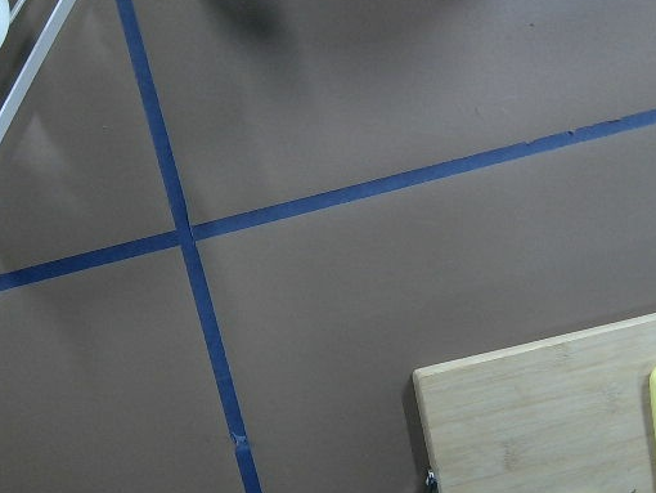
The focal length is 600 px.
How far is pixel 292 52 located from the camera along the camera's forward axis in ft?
1.293

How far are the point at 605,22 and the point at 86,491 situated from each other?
45.9 cm

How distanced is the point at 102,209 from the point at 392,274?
188 millimetres

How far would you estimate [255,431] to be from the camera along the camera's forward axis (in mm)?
382

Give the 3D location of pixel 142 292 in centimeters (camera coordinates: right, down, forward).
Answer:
(-11.6, 2.9, 38.2)

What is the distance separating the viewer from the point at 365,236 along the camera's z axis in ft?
1.282

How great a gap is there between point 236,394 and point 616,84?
331 mm

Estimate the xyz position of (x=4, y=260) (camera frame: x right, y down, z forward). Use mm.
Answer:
(-199, 9, 379)

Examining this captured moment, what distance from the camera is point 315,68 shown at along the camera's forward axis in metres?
0.394

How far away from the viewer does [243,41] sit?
393 mm

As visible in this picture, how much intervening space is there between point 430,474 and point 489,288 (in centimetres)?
12.5

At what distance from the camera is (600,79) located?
0.404 m

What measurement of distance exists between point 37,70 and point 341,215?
8.27 inches

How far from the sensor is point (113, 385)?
379mm

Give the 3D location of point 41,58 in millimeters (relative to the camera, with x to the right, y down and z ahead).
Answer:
(-179, -117, 385)

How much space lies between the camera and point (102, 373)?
37.9 cm

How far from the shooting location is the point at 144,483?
377 mm

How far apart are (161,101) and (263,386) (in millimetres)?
193
